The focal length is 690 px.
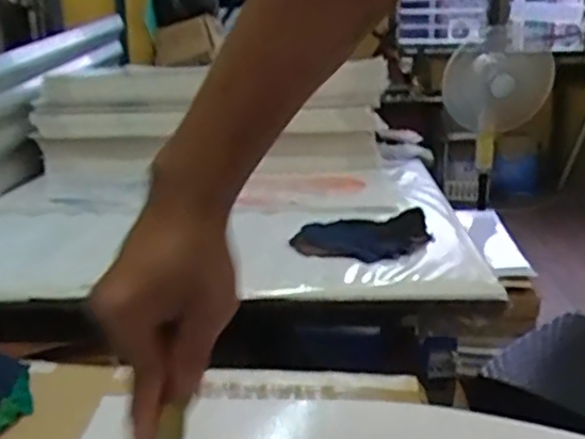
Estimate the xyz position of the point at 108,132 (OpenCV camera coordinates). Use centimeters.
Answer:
(-38.4, -18.1, 142.6)

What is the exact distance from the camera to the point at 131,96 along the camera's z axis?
145.7 cm

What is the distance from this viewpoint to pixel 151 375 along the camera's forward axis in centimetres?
38.6

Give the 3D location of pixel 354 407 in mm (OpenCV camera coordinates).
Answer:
(58, 178, 653)

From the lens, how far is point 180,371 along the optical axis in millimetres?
392

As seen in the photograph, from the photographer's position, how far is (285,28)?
427 mm

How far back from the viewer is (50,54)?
1.505 m

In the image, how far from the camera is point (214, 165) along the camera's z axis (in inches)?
16.35

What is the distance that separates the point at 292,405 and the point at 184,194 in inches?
12.81

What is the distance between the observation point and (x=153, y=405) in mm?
388

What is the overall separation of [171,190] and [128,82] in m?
1.122

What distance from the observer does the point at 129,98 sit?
146.2cm

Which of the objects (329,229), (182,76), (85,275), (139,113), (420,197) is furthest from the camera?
(182,76)

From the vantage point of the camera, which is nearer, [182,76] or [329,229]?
[329,229]

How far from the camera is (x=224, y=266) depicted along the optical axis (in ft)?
1.322

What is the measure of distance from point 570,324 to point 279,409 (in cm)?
96.7

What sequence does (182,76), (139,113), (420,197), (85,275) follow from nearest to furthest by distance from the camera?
(85,275), (420,197), (139,113), (182,76)

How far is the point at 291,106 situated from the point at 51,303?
513 mm

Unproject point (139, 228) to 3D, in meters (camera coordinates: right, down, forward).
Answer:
(-0.094, 0.006, 0.419)

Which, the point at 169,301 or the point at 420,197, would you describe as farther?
the point at 420,197

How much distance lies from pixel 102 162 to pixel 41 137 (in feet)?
0.525

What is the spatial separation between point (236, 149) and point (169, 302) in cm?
9.7

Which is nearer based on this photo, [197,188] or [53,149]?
[197,188]
